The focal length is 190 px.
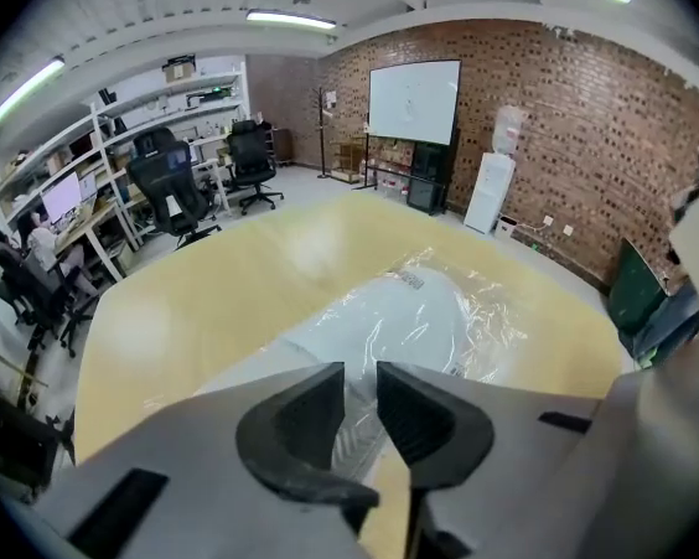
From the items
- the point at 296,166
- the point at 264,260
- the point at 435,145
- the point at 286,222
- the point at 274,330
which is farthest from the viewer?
the point at 296,166

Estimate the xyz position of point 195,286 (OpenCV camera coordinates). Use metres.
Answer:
(-0.201, 0.011, 0.208)

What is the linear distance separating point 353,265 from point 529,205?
8.019 feet

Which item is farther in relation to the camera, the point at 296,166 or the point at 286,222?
the point at 296,166

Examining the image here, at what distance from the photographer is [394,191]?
244.1cm

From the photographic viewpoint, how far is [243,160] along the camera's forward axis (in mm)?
2030

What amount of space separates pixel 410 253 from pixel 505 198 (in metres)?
2.34

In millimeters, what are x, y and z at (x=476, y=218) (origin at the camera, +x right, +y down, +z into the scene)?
(1416, -676, 1774)

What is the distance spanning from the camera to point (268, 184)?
3.14 meters

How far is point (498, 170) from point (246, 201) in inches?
121.43

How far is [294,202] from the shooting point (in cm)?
238.7

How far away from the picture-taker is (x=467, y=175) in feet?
6.09

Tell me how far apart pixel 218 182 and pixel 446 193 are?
291.6 centimetres

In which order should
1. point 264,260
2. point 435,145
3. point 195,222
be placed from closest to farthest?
point 264,260, point 195,222, point 435,145

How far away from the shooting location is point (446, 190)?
2.08m

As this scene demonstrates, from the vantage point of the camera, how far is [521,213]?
156.9 centimetres

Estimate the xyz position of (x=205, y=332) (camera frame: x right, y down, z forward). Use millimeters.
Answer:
(-145, 54, 161)

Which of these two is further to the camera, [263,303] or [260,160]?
[260,160]

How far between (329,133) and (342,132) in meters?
0.42

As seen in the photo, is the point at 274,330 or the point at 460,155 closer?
the point at 274,330

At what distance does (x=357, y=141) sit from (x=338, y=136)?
675mm

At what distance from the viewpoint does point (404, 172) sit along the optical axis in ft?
6.92

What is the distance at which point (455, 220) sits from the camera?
2.02 metres
